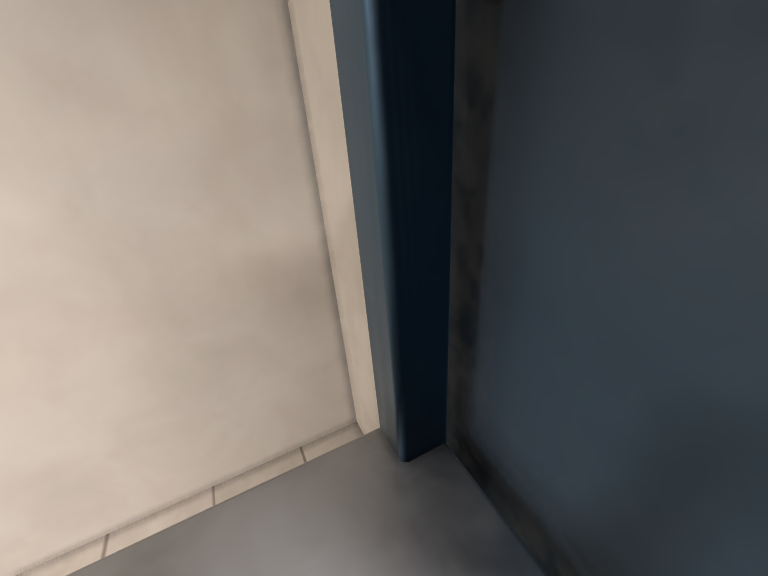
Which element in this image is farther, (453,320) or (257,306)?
(257,306)

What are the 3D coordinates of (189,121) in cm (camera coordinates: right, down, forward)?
(-54.8, -46.9, 96.3)

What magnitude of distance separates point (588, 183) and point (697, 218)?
0.137 feet

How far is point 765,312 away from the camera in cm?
10.7

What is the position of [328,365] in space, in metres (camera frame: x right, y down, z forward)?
(-0.251, 0.351, 1.547)

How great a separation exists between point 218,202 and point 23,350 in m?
0.71

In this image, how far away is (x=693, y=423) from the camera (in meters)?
0.14

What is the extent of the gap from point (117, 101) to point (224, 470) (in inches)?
56.91

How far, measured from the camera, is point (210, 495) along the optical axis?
1.50 metres

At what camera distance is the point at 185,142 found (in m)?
0.98

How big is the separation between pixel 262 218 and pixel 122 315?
1.754ft

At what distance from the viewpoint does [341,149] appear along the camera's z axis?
2.942ft

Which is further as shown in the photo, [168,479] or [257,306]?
[168,479]

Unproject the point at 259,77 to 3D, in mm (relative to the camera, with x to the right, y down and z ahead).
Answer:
(-362, -613, 995)

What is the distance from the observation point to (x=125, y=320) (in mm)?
1097

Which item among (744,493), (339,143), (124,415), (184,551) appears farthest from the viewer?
(124,415)

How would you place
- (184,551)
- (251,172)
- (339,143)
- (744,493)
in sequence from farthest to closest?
1. (251,172)
2. (339,143)
3. (184,551)
4. (744,493)

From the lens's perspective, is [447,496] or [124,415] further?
[124,415]

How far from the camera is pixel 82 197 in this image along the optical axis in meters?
0.93

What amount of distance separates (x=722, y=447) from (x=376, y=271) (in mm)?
165

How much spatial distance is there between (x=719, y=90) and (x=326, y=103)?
940 mm

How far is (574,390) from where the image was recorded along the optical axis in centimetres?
18.5

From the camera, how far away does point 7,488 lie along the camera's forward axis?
1.14 meters
